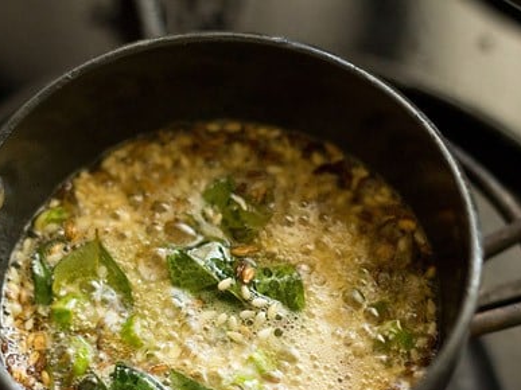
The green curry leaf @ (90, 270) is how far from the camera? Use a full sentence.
The green curry leaf @ (90, 270) lies at roughly 30.8 cm from the camera.
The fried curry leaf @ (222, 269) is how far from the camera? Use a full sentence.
The fried curry leaf @ (222, 269) lies at roughly 30.8 cm from the camera.
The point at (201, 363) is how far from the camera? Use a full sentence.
The point at (201, 363) lies at roughly 29.3 cm from the camera.
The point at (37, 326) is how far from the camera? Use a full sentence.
The point at (37, 326) lies at roughly 30.0 cm from the camera.
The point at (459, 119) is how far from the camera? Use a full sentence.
The point at (459, 119) lies at roughly 35.1 cm from the camera.
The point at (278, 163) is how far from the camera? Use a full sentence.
The point at (278, 163) lies at roughly 32.9 cm from the camera.
